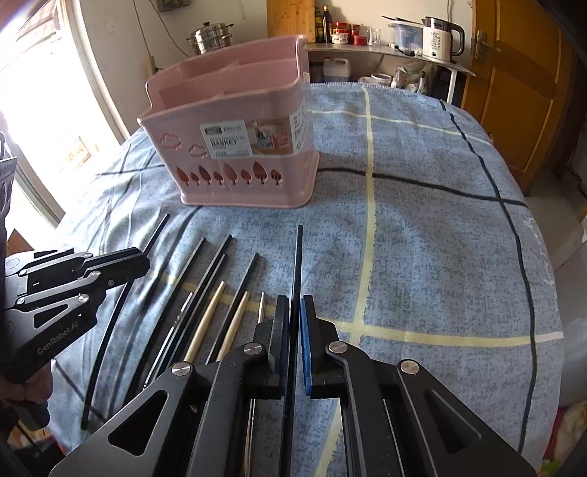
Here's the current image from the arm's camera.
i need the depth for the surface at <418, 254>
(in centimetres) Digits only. 15.7
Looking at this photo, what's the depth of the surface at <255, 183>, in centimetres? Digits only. 20.0
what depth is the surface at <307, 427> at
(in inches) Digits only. 4.0
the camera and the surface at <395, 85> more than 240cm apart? no
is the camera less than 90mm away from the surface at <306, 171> no
